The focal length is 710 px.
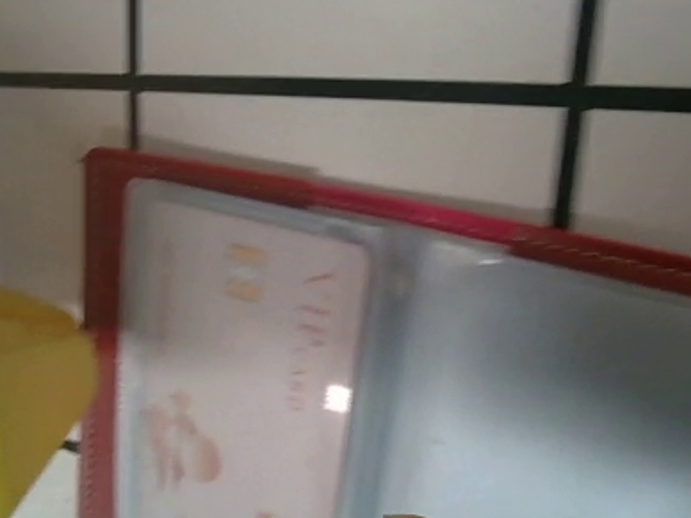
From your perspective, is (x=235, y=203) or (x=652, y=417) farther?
(x=235, y=203)

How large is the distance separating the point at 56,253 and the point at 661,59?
0.15 m

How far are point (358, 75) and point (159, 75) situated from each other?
5.1cm

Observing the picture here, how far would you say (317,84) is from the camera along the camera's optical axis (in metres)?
0.14

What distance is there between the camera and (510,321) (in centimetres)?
12.4

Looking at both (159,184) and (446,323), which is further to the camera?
(159,184)

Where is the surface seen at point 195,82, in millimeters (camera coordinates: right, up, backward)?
(-33, 39, -157)

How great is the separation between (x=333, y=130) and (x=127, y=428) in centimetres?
9.0

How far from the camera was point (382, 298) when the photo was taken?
5.26 inches

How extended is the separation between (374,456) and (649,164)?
7.3cm

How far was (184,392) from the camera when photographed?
16.0cm

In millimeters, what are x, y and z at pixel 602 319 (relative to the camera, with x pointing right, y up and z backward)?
(43, -10, -119)

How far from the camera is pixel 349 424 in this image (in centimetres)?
14.0

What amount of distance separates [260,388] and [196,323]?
0.069ft

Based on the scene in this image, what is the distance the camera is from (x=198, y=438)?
160mm

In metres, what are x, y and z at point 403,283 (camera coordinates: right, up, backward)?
(0.011, -0.005, -0.132)

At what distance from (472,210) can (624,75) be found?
0.110ft

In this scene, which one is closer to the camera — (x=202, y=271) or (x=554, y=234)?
(x=554, y=234)

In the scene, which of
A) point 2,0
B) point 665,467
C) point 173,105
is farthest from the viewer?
point 2,0

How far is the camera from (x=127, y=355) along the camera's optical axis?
6.62 inches

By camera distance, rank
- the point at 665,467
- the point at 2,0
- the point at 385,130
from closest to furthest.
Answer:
the point at 665,467 → the point at 385,130 → the point at 2,0

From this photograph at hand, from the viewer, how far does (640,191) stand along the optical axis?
0.12m

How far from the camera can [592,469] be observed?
12.1cm
